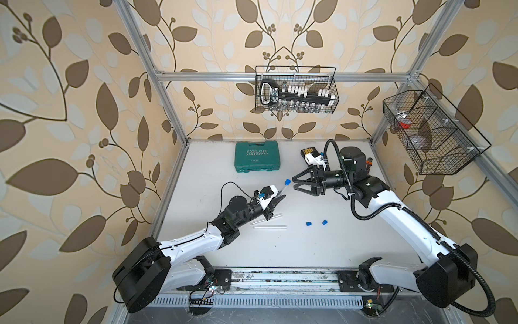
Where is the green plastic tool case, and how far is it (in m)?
(250, 155), 1.089 m
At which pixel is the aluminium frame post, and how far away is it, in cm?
(166, 95), 102.0 cm
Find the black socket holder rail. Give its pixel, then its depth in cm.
(270, 94), 86.4 cm
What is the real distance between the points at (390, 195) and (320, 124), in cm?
72.5
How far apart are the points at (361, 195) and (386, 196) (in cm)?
6.0
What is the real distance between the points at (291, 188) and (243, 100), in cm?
57.0
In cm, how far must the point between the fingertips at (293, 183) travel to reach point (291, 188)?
3.3
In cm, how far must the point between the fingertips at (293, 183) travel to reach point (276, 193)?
6.7
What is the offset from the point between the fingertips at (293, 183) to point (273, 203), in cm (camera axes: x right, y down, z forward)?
-6.5, 7.1, 2.2
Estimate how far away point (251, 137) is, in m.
1.24
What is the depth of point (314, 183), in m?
0.60
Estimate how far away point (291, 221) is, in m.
0.89
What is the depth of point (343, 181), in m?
0.62
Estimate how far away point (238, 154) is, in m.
1.11
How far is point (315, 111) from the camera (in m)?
0.90
